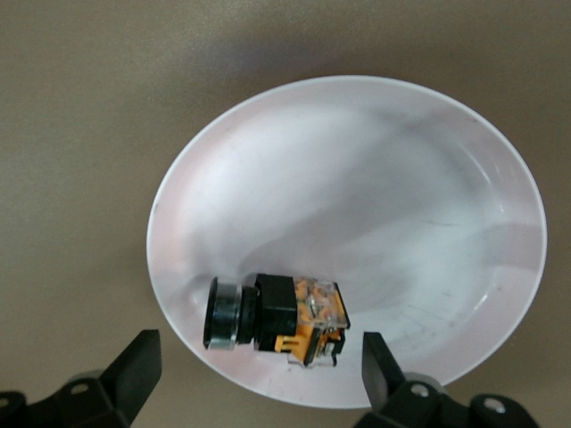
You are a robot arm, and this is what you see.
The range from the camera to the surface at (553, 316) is 18.9 centimeters.
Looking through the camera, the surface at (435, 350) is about 19.6 centimeters away.
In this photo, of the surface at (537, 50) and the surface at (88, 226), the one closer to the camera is the surface at (537, 50).
